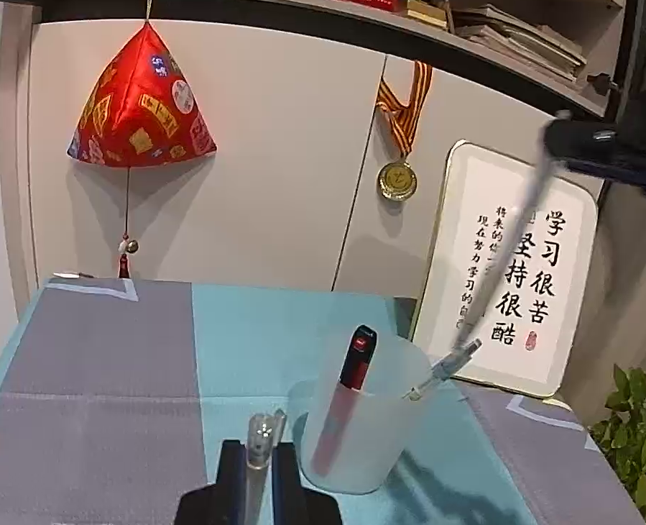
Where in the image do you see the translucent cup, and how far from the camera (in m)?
[356,428], 0.245 m

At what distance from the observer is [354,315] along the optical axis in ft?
1.631

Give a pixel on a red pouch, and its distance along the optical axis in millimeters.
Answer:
(144,105), 444 millimeters

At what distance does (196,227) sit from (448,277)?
405 mm

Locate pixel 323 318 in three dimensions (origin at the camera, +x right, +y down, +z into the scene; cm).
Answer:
(0.1, 6.0, 47.5)

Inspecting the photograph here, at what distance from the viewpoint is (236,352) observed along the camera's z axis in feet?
1.272

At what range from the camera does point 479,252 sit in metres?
0.430

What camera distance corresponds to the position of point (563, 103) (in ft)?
2.382

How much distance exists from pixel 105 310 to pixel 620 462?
737mm

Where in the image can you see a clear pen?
(445, 367)

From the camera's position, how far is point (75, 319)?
37.1 cm

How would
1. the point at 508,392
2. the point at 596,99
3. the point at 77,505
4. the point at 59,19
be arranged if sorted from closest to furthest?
1. the point at 77,505
2. the point at 508,392
3. the point at 59,19
4. the point at 596,99

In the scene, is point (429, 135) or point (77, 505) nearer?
point (77, 505)

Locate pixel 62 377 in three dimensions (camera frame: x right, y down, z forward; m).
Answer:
(-0.208, 0.086, 0.300)

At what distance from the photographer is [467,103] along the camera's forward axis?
671mm

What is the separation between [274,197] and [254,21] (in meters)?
0.275

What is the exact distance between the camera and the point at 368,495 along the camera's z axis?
0.277 m

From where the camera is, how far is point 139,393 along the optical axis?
0.310 metres

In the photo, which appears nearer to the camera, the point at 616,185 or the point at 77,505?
the point at 77,505

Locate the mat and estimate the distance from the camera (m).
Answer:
(118, 393), 0.304 m

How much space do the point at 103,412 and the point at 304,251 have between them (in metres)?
0.483

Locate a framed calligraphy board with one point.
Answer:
[514,277]
